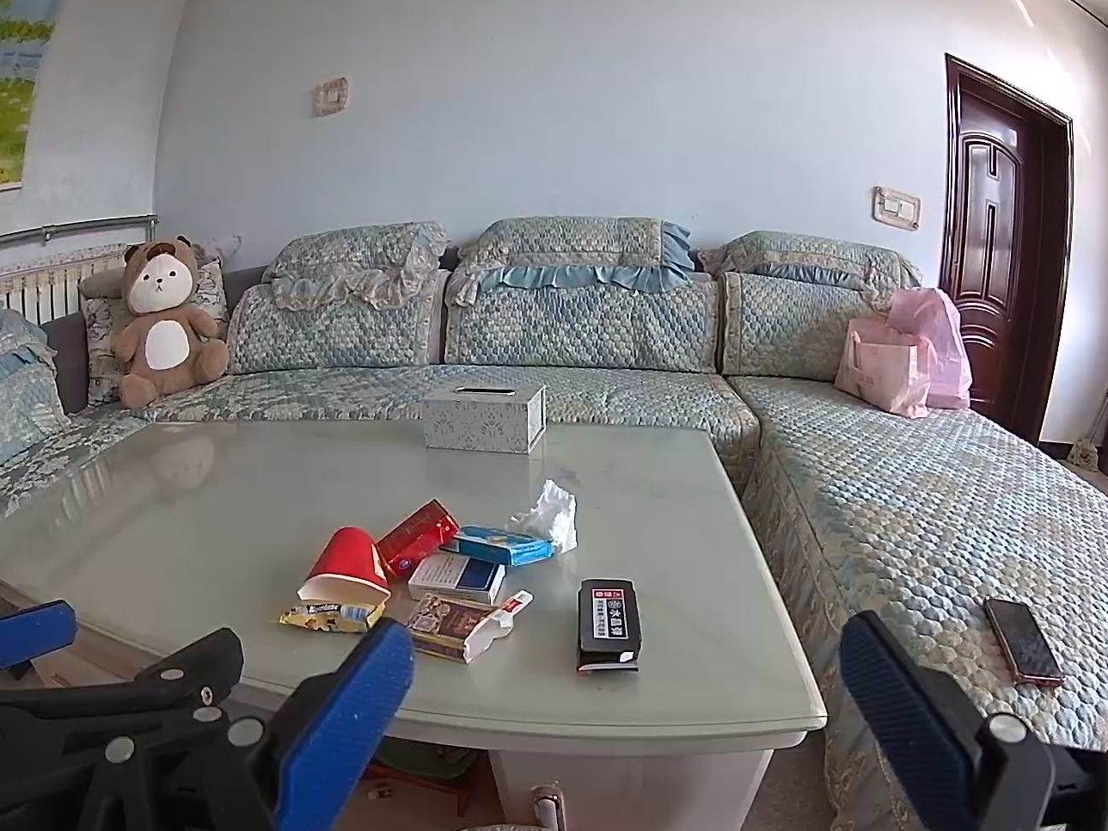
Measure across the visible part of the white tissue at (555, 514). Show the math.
Physical size ≈ 5.4 cm
Edge pixels: (540, 537), (570, 493)
Size in pixels = √((570 − 540)² + (537 − 493)²) = 53 px
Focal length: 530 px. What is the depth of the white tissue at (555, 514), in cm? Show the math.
Depth = focal length × physical size ÷ size in pixels = 530 × 5.4 ÷ 53 = 54.0 cm
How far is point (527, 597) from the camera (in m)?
0.423
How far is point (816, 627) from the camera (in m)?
0.759
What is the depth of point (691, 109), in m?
1.696
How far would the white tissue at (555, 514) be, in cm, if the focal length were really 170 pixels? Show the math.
Depth = focal length × physical size ÷ size in pixels = 170 × 5.4 ÷ 53 = 17.3 cm
